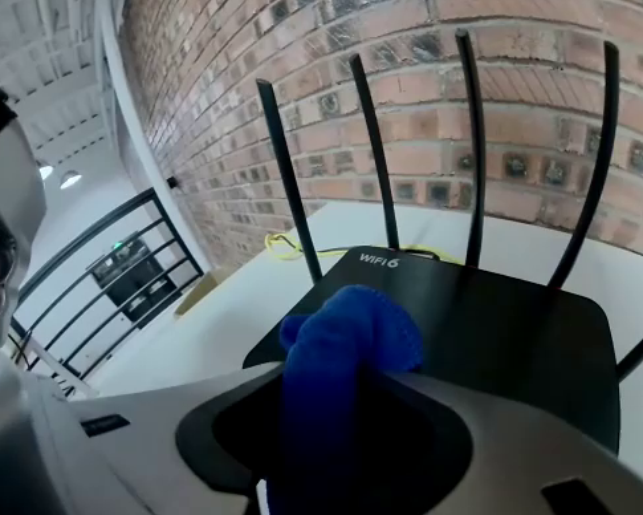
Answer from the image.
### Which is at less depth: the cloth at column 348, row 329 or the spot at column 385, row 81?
the cloth at column 348, row 329

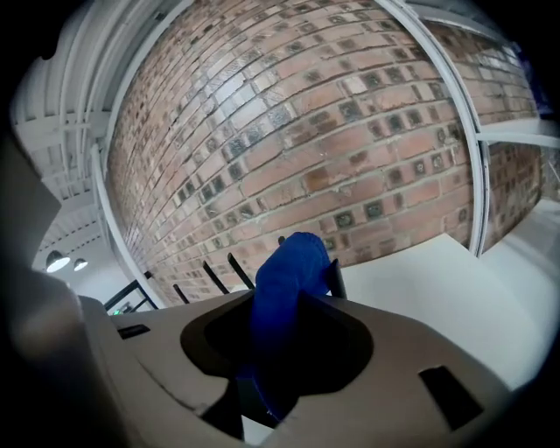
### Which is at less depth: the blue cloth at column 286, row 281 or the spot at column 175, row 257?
the blue cloth at column 286, row 281

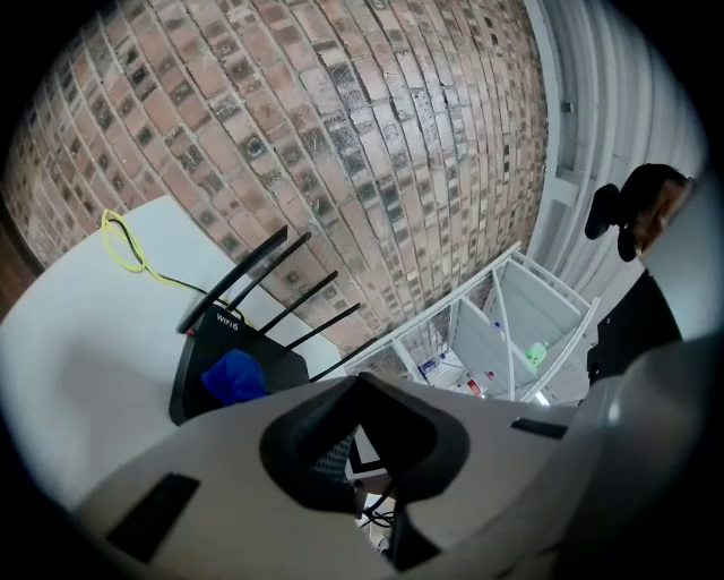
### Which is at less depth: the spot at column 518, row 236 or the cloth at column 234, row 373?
the cloth at column 234, row 373

